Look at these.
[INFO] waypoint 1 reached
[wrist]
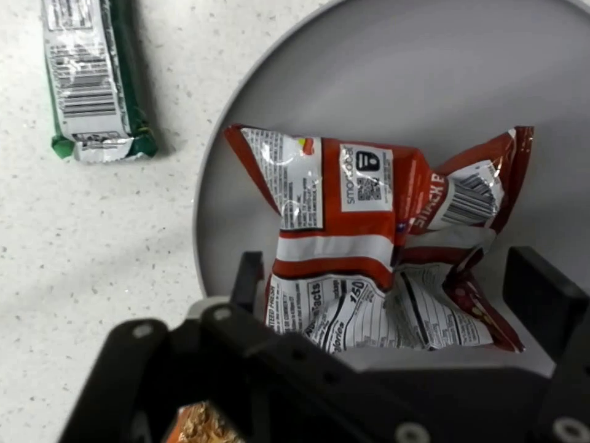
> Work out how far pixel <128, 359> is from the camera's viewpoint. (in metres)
0.097 m
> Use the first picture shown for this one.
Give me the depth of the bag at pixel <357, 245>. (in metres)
0.194 m
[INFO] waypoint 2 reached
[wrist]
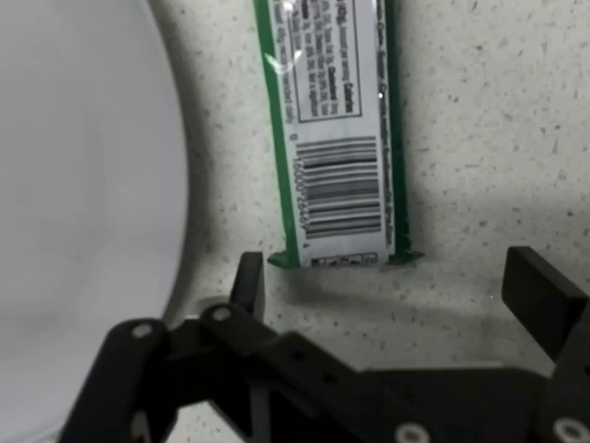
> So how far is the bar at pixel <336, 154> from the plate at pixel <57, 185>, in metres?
0.103 m
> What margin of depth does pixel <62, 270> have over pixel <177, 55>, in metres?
0.023 m
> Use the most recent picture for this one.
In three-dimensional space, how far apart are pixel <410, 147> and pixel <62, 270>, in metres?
0.140 m
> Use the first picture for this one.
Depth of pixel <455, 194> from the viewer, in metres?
0.190 m
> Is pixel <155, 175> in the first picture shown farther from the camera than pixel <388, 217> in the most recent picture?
Yep
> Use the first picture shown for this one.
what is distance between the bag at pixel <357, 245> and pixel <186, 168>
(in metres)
0.107 m
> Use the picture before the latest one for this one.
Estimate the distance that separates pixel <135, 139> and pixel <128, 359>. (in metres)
0.146 m
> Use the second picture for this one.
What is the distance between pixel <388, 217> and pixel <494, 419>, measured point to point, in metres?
0.074 m
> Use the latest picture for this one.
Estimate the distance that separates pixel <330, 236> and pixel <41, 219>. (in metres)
0.109 m
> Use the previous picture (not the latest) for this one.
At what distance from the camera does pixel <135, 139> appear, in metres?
0.218 m
